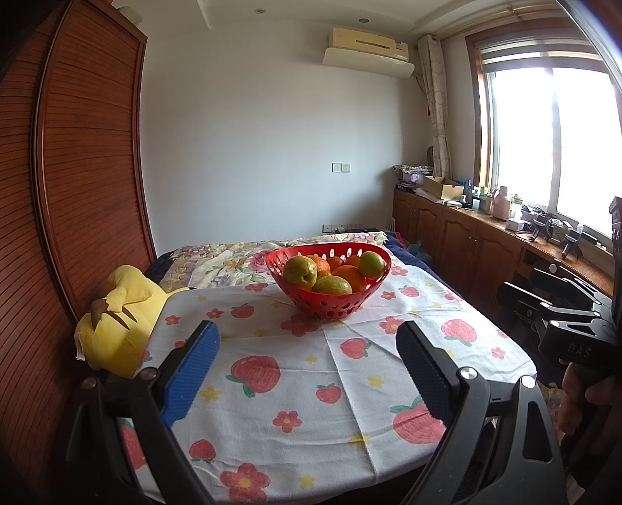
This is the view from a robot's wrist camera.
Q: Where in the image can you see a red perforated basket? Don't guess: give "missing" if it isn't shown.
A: (x=331, y=307)
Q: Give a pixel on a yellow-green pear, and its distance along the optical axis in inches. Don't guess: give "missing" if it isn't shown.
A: (x=299, y=270), 15 inches
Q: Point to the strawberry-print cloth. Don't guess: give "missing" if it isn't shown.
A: (x=296, y=373)
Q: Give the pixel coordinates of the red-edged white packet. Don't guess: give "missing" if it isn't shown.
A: missing
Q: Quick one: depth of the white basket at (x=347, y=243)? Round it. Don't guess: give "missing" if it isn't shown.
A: missing
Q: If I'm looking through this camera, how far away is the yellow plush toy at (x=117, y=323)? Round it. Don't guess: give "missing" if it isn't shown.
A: about 18 inches
